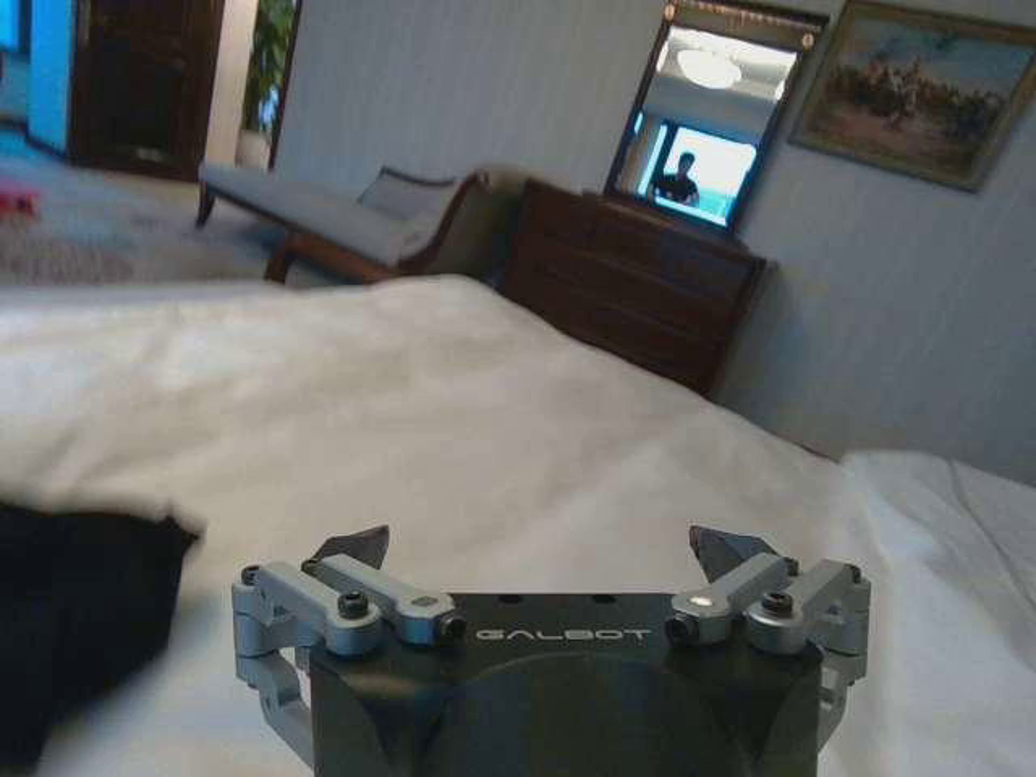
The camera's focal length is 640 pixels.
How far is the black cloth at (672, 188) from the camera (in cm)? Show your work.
Physical size ≈ 19.6 cm
Opposite edges: (656, 188), (696, 188)
Size in the image = 696 − 656 = 40 px
Depth = focal length × physical size ÷ size in the image = 640 × 19.6 ÷ 40 = 313.6 cm
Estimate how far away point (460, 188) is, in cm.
287.0
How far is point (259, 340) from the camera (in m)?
0.874
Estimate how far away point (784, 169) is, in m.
2.923
